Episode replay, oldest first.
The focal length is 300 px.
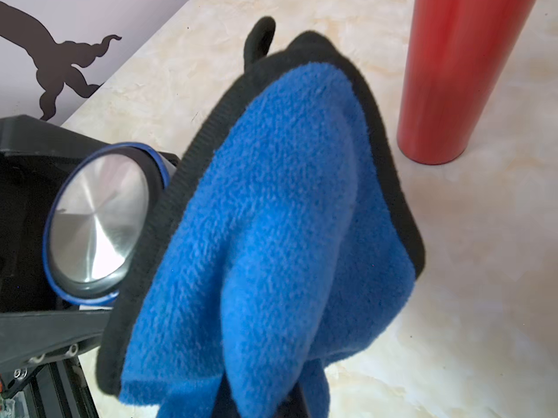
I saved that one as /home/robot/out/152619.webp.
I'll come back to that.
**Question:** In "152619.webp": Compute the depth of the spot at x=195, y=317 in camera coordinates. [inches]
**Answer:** ~3.3 inches.

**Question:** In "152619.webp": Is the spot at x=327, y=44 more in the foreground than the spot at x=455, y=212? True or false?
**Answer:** True.

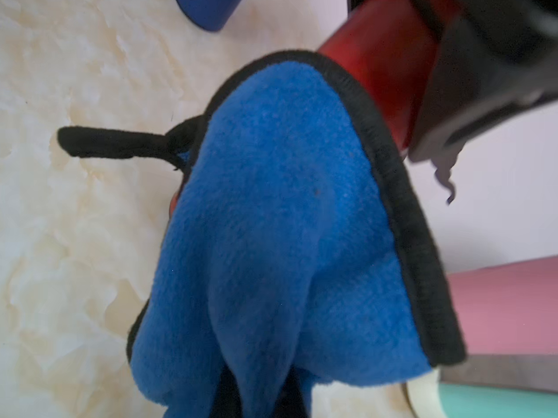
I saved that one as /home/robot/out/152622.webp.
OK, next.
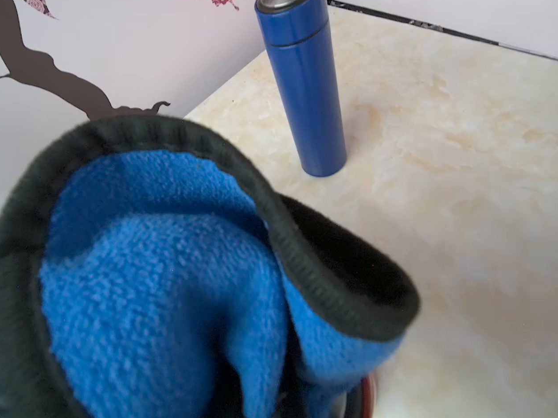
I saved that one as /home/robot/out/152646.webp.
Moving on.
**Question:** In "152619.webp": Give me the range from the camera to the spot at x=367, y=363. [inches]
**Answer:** ~11.2 inches.

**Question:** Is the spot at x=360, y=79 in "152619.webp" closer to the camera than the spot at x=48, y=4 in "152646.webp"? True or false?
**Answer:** True.

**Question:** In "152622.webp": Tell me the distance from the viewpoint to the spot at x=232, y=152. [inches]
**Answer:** ~3.3 inches.

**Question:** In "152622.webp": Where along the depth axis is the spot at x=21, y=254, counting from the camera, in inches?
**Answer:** ~6.9 inches.

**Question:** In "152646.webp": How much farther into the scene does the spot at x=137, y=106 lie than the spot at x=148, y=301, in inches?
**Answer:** ~19.9 inches.

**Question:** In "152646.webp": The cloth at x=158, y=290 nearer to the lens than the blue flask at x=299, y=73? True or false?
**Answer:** True.

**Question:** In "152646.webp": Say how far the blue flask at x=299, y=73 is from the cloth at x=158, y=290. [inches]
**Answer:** ~10.7 inches.

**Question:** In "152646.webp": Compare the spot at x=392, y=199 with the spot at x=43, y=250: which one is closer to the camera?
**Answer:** The spot at x=43, y=250.

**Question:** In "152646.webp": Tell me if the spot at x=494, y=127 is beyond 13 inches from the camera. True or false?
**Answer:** True.

